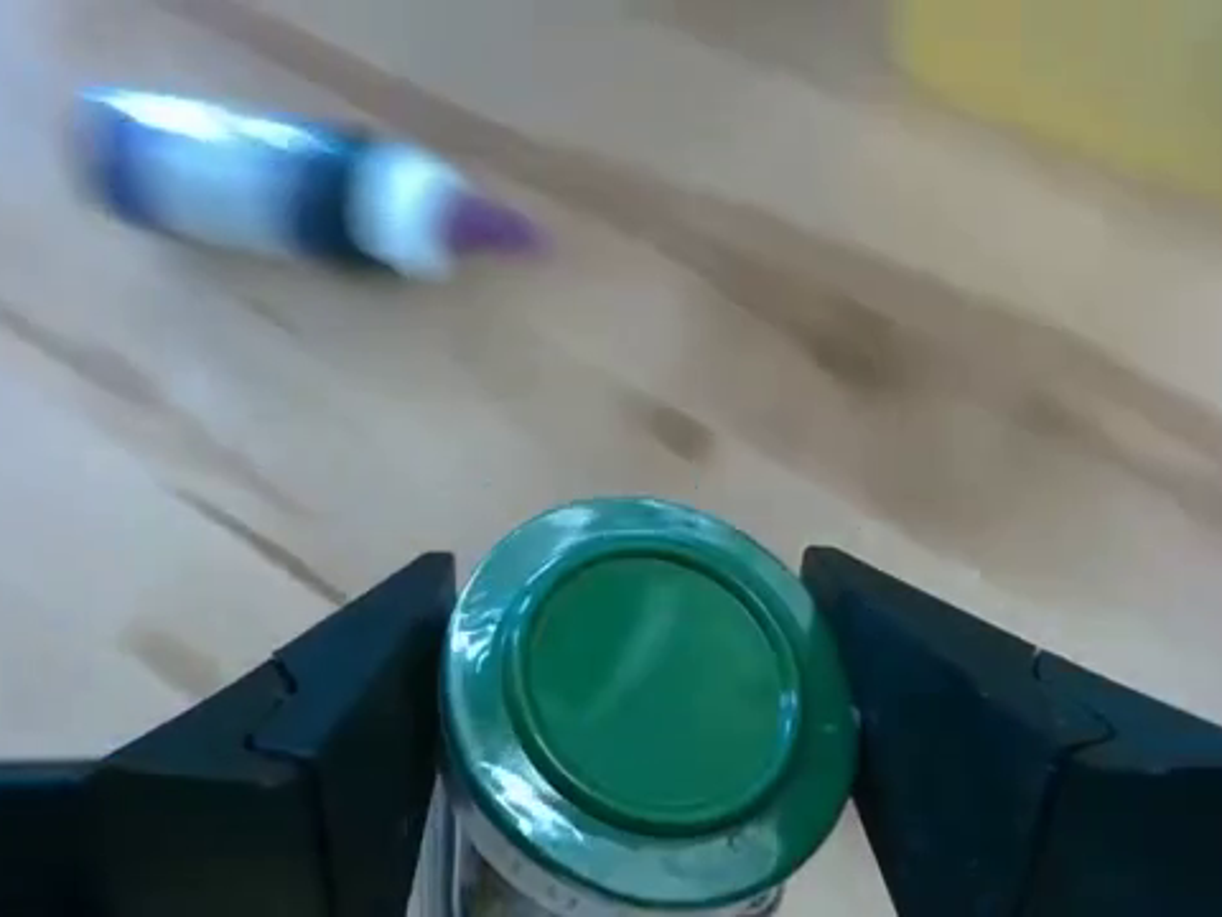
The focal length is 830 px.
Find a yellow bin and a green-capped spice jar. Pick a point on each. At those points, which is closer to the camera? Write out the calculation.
Yellow bin: pixel (1215, 92), depth ≈ 18.8 cm
Green-capped spice jar: pixel (650, 714), depth ≈ 8.5 cm
Comparison: 8.5 < 18.8
Answer: green-capped spice jar
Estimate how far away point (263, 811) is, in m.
0.05
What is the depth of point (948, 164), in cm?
20.0
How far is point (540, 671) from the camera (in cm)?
8.6
